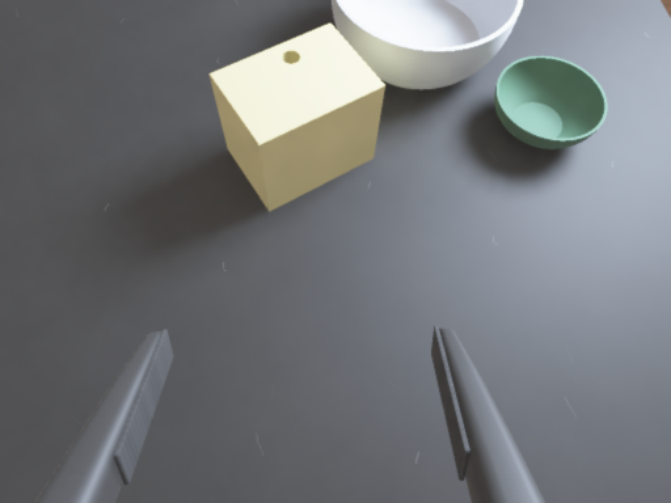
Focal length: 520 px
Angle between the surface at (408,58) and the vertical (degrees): 2
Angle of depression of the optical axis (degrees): 64
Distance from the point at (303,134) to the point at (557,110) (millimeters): 221
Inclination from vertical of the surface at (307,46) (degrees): 90
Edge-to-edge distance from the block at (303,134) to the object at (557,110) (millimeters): 94
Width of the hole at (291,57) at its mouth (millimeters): 12
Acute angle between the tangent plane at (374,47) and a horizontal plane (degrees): 87
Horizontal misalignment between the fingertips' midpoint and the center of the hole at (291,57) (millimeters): 215
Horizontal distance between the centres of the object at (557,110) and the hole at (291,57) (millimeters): 189
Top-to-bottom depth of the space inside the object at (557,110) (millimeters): 28
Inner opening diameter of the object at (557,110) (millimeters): 77
